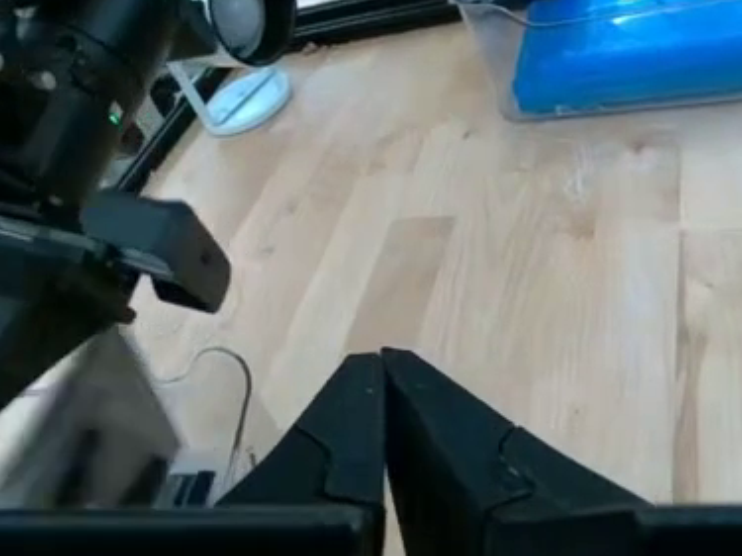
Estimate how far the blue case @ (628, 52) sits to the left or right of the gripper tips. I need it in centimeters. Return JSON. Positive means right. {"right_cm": 21.2}
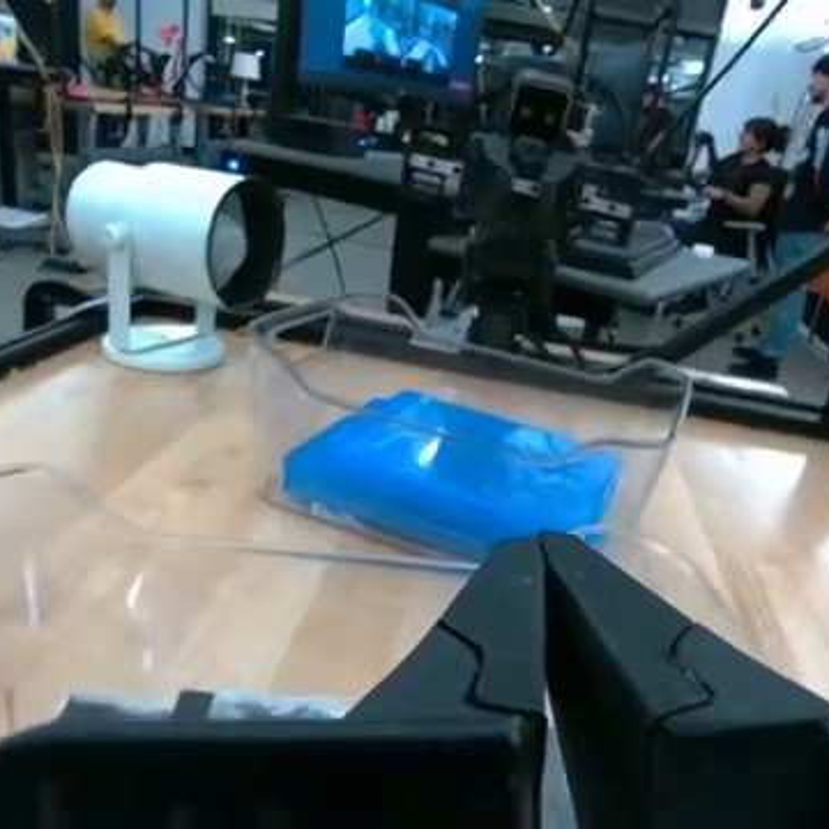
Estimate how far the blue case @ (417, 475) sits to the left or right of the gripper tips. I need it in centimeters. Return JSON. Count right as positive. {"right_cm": -3.8}
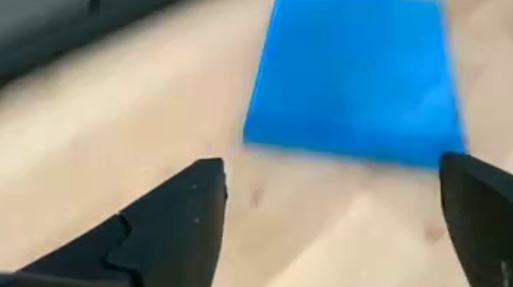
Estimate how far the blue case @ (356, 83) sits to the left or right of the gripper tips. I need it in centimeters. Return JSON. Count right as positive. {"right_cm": 3.7}
